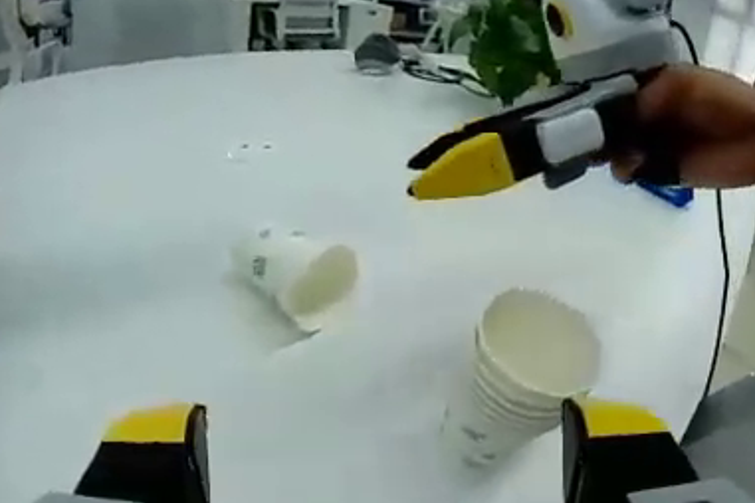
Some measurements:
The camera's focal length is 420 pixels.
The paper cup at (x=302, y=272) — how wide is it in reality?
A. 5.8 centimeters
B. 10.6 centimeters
A.
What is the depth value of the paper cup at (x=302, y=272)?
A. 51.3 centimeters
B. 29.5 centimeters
B.
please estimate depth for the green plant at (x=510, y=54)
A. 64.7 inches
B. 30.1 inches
B.
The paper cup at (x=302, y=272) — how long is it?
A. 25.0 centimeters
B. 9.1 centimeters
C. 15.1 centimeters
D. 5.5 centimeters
B.
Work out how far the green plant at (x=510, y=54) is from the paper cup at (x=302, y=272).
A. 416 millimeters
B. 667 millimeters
B.
